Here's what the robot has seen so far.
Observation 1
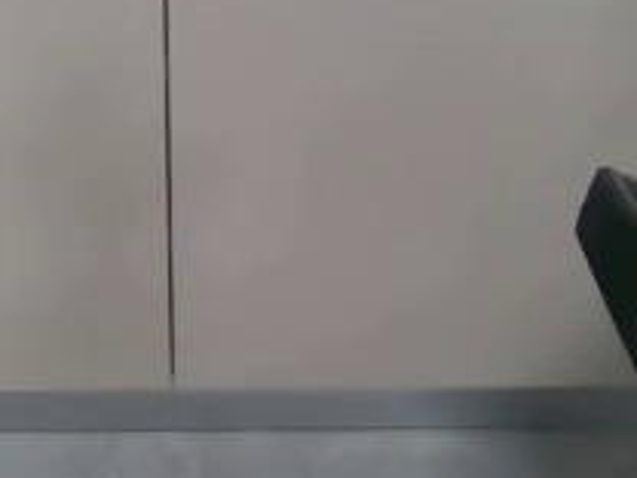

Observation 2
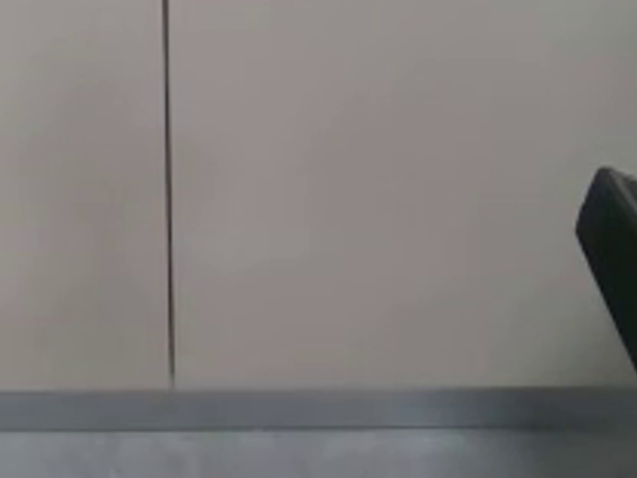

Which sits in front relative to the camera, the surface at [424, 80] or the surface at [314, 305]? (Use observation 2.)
The surface at [424, 80].
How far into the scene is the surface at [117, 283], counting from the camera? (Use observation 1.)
74.3 cm.
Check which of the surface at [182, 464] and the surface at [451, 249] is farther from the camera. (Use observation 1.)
The surface at [182, 464].
